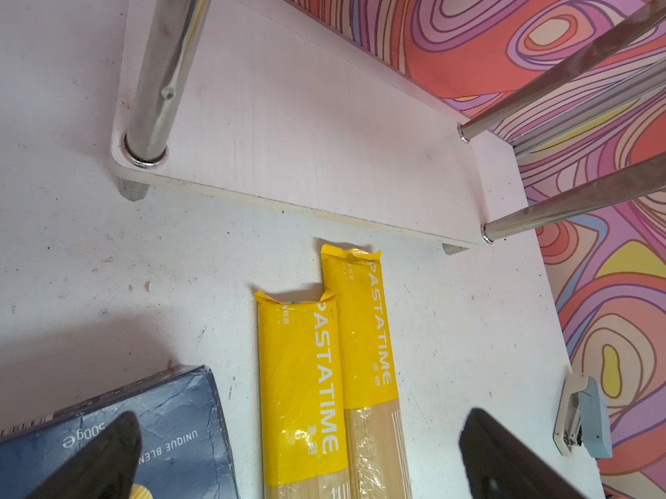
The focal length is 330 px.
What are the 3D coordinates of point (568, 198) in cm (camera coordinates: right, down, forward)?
(27.5, -5.7, 41.6)

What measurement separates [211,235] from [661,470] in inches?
33.85

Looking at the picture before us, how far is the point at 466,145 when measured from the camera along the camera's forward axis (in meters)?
0.540

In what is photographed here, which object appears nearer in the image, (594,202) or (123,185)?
(123,185)

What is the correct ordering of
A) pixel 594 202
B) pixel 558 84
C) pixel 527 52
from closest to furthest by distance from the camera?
1. pixel 594 202
2. pixel 558 84
3. pixel 527 52

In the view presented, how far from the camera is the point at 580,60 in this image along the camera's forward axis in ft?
1.403

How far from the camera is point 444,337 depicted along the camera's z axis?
48.5cm

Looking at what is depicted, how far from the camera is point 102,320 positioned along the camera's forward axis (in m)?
0.229

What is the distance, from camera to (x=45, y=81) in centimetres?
24.3

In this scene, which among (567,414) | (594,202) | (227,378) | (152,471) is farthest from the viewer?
(567,414)

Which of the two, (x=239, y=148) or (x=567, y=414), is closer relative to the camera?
(x=239, y=148)

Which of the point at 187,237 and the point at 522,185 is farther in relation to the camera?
the point at 522,185

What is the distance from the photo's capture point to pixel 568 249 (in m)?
0.806

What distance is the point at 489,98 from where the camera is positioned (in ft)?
2.467

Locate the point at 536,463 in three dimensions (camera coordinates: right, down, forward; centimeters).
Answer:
(4.4, 4.4, 7.8)

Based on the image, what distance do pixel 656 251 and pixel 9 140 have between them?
98.1 cm

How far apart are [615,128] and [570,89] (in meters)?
0.128

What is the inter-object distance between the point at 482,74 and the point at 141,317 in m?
0.741

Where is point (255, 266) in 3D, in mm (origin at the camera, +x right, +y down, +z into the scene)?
(-79, 17, 323)

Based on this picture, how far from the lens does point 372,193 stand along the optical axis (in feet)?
1.194

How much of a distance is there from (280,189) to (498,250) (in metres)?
0.519

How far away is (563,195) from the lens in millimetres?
423

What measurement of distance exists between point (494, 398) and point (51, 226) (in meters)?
0.586
